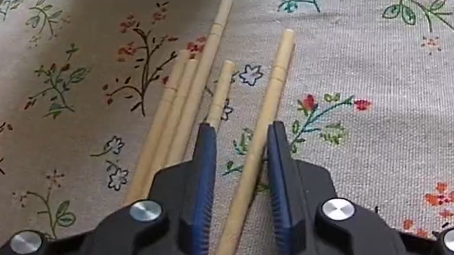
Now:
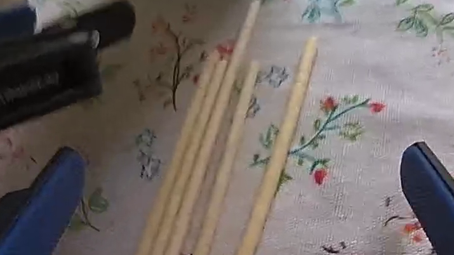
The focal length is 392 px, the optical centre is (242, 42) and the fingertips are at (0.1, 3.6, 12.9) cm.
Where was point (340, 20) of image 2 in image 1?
[320, 10]
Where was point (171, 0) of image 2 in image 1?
out of view
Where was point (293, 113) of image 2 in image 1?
[268, 115]
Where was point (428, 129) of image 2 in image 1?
[419, 127]
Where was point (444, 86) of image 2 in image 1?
[436, 78]
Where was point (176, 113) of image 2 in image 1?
[144, 118]
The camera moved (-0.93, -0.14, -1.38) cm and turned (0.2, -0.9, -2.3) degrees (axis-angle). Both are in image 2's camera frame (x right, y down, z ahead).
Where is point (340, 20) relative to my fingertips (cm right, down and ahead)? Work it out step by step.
Match in image 1: (320, 10)
Lens distortion: too large to triangulate
Depth by eye: about 17.5 cm
Right of the camera = (x - centre x) * depth / focal length = (340 - 242) * 17.5 / 392 = 4.4 cm
Down from the camera = (y - centre y) * depth / focal length = (20 - 42) * 17.5 / 392 = -1.0 cm
Offset = (right, down, depth) - fingertips = (4.4, -1.0, 17.5) - (0.1, 3.6, 12.9) = (4.3, -4.6, 4.6) cm
Between the fingers? no
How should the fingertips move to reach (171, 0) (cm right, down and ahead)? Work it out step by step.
Match in image 1: out of view, so can't triangulate
Depth by eye: about 21.6 cm
Right of the camera = (x - centre x) * depth / focal length = (171 - 242) * 21.6 / 392 = -3.9 cm
Down from the camera = (y - centre y) * depth / focal length = (0 - 42) * 21.6 / 392 = -2.3 cm
Offset = (right, down, depth) - fingertips = (-3.9, -2.3, 21.6) - (0.1, 3.6, 12.9) = (-4.0, -5.9, 8.7) cm
Between the fingers? no
